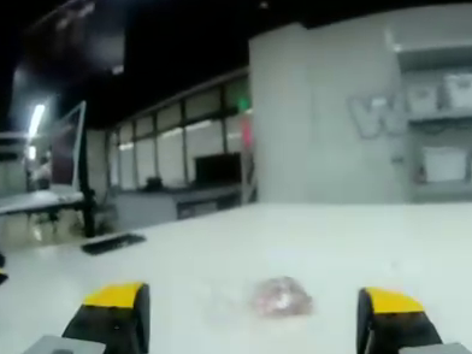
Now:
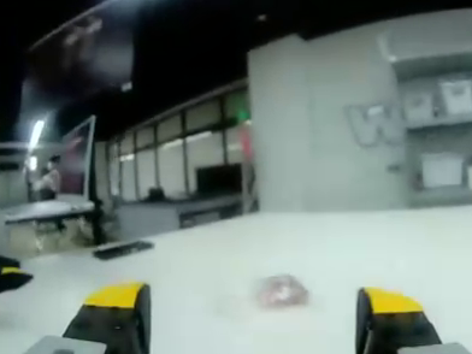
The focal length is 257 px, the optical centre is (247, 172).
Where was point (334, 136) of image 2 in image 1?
[335, 127]
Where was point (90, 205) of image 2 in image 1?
[80, 195]
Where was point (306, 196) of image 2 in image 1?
[306, 187]
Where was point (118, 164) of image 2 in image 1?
[117, 153]
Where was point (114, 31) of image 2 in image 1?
[106, 14]
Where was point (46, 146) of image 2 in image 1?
[45, 135]
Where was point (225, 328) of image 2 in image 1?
[216, 339]
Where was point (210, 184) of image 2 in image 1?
[209, 174]
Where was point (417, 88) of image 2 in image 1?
[421, 80]
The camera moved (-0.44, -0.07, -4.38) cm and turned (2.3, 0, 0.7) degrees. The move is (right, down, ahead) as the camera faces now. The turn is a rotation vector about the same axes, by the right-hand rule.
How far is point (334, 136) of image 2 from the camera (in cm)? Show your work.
Match in image 1: (335, 127)
Lens distortion: too large to triangulate
Estimated depth ≈ 264.6 cm
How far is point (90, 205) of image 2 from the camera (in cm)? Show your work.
Match in image 1: (80, 195)
Lens distortion: too large to triangulate
Estimated depth ≈ 60.6 cm
